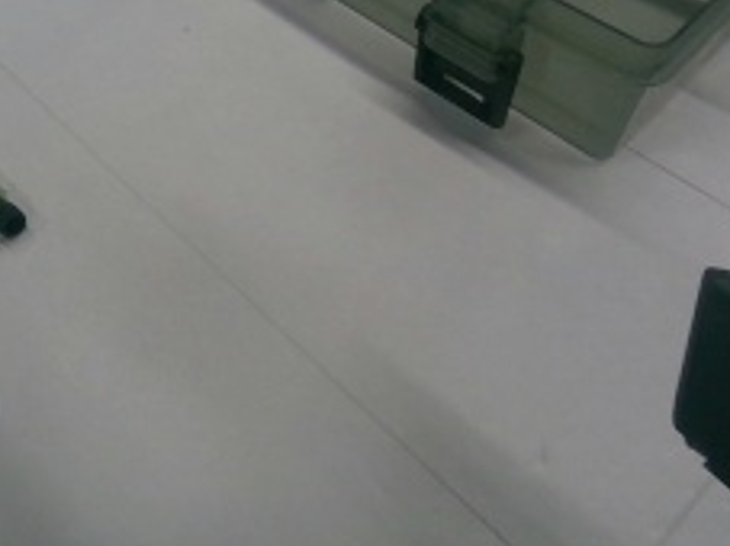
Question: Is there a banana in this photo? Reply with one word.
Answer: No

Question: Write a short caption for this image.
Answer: Latched translucent container on pale surface

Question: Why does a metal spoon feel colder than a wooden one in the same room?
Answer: Metal conducts heat away from your hand faster than wood does.

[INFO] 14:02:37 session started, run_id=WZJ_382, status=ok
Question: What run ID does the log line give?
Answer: The run ID is WZJ_382.

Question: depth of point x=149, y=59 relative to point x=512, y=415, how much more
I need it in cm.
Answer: 4.8 centimetres.

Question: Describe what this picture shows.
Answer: A blurry view of a pale surface with thin seams, a translucent greenish-grey container with a dark latch at the top, and dark objects partly visible at the left and right edges.

